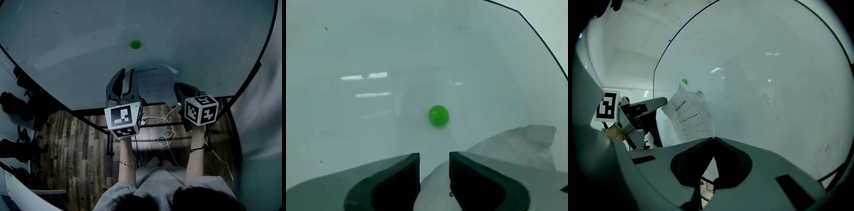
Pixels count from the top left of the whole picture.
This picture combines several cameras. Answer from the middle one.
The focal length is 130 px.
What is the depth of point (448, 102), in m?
0.205
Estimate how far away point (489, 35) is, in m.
0.338
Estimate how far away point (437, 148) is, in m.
0.168
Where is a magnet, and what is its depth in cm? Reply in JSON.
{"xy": [439, 116], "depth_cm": 18.4}
